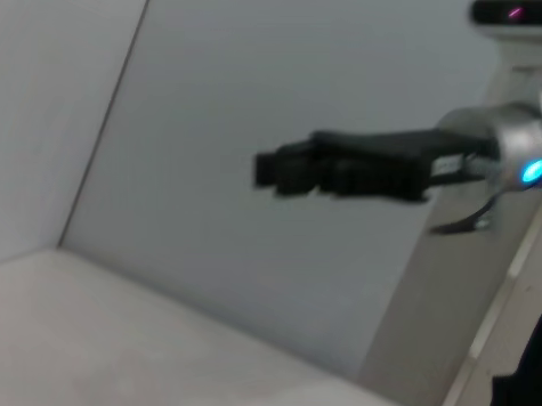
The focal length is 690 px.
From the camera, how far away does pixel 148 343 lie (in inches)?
26.56

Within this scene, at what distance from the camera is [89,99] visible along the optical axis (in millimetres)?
757

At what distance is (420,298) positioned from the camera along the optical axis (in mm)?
1704

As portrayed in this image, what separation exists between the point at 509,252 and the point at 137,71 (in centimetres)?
117.7

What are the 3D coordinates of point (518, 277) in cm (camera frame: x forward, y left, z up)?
(168.4, -58.7, -17.7)

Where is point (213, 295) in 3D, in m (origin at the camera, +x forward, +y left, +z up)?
(0.804, 0.066, -0.108)

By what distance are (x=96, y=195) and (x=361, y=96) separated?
32.5cm

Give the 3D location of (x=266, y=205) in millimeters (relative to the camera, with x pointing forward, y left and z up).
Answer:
(786, 5, -3)

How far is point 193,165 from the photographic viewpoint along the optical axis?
2.602 feet

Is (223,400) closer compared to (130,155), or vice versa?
(223,400)

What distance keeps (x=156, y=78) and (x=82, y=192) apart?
0.529ft

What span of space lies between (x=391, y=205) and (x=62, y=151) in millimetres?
365

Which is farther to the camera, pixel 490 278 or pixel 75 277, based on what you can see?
pixel 490 278

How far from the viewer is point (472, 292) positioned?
1694mm

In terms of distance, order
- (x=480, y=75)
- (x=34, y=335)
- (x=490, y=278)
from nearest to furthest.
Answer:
(x=34, y=335)
(x=480, y=75)
(x=490, y=278)

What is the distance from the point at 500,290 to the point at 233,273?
42.39 inches

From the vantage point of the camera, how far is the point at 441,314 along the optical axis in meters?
1.71

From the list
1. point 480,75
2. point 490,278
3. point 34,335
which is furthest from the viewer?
point 490,278

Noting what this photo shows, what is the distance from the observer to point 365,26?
0.76 meters

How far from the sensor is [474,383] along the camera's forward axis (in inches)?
67.91

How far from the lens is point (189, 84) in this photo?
784 mm

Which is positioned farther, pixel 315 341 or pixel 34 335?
pixel 315 341

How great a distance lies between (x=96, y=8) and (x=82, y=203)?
236mm
